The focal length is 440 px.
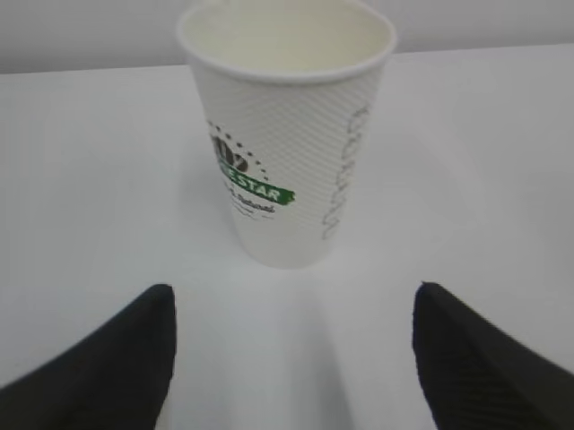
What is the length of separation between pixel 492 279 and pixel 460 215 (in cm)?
4.8

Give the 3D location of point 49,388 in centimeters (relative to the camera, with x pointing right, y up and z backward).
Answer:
(-3.8, -3.0, -7.0)

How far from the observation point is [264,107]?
157 mm

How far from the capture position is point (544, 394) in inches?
2.68

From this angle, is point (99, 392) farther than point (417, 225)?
No

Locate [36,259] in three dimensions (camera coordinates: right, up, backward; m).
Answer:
(-0.131, -0.031, -0.233)

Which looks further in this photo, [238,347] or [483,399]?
[238,347]

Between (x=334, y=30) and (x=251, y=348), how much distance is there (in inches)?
5.95

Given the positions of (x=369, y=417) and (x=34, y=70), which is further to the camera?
(x=34, y=70)

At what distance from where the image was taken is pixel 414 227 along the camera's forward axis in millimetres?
257

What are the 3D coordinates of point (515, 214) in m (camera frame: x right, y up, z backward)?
(0.137, -0.008, -0.267)

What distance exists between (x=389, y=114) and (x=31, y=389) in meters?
0.32

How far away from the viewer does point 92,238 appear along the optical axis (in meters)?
0.25

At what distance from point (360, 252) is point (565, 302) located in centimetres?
10.2

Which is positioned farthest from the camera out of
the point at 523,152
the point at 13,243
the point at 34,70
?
the point at 34,70

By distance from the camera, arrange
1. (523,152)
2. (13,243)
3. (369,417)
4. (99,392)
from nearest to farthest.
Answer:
(99,392) < (369,417) < (13,243) < (523,152)

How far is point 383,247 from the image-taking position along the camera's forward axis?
0.24 metres

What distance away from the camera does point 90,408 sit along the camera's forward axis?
0.07m

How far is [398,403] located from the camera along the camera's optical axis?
0.593 ft

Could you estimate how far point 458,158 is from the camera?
1.014 feet

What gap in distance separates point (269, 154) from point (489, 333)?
0.11m

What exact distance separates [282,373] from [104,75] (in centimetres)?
31.6

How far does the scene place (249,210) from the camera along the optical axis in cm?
20.6
